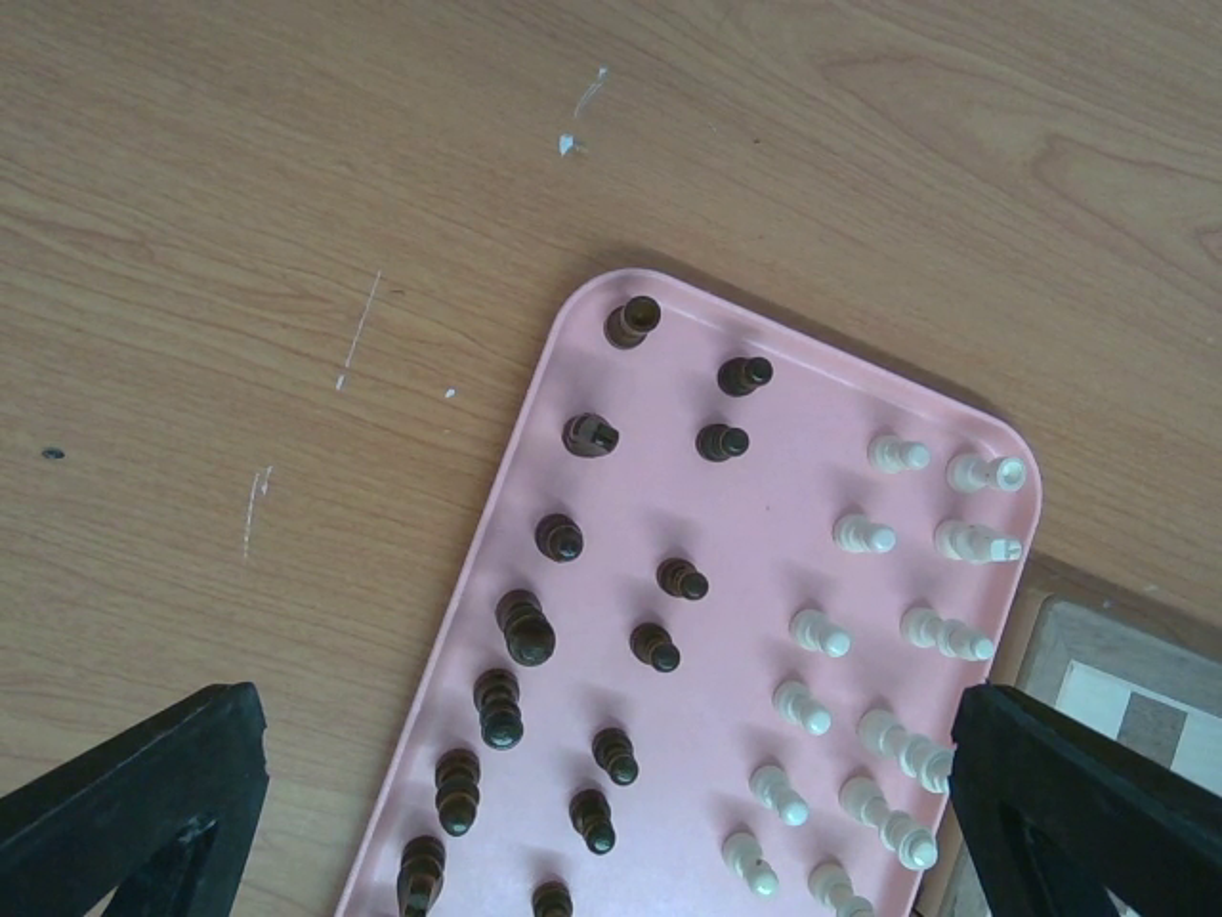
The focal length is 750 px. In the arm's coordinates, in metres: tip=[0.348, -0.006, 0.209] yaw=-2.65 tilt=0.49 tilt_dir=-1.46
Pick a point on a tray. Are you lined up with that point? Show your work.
Tray: at (764, 574)
Going straight down, the gripper lands at: (510, 562)
Offset right in the picture ≈ 0.104 m
Offset up in the picture ≈ -0.008 m
Picture right, in the arm's axes = (cos(yaw), sin(yaw)) = (cos(-2.65), sin(-2.65)) = (-0.882, -0.472)
Picture up, in the arm's axes = (-sin(yaw), cos(yaw)) = (0.472, -0.882)
Move = offset right × picture right + offset up × picture up = 0.104 × (-0.882, -0.472) + (-0.008) × (0.472, -0.882) = (-0.096, -0.042) m
Goal = tip + move = (0.348, -0.006) + (-0.096, -0.042) = (0.252, -0.048) m
Distance to move = √((-0.096)² + (-0.042)²) = 0.105 m
Lined up (within 0.02 m)? 0.105 ≥ 0.02, so no
